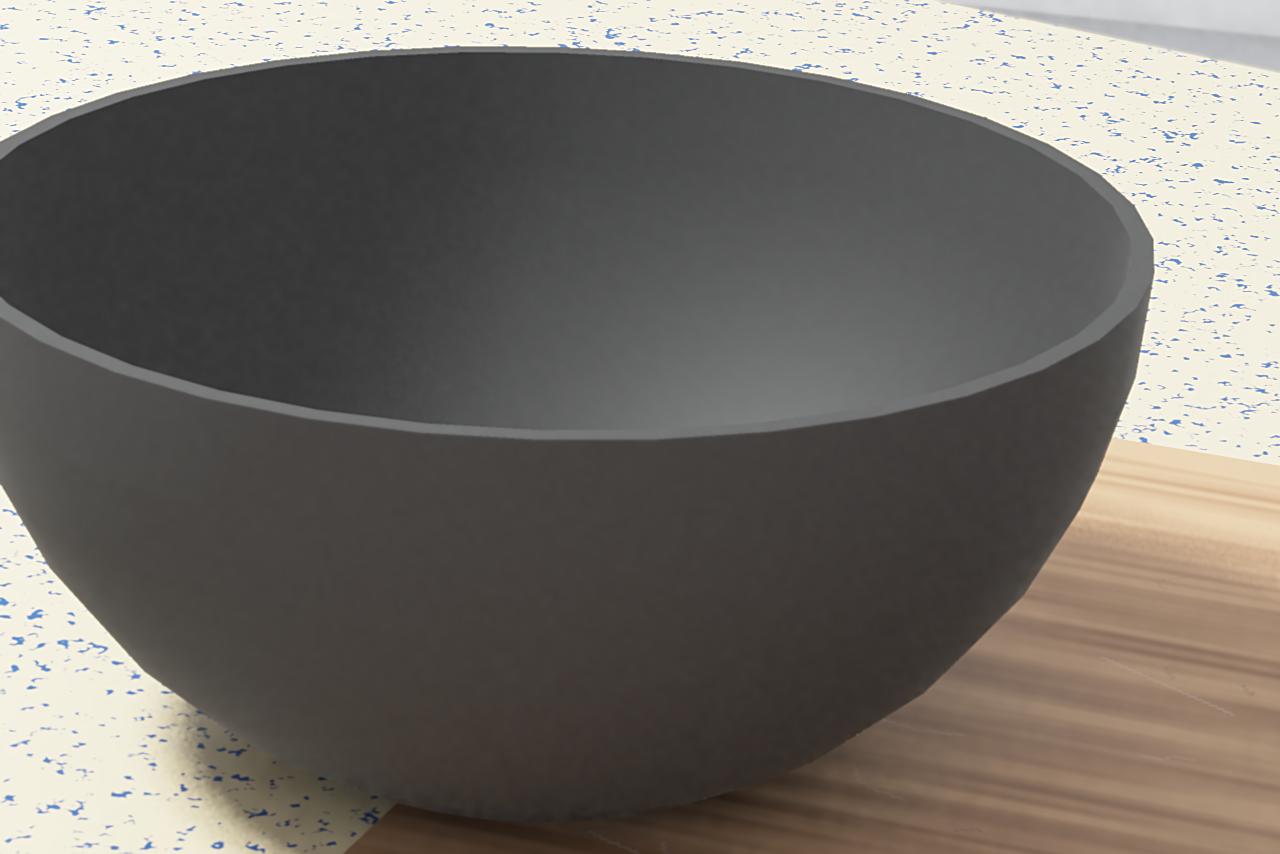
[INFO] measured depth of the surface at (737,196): 73 cm
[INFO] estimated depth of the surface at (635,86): 73 cm
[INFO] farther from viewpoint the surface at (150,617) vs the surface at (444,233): the surface at (444,233)
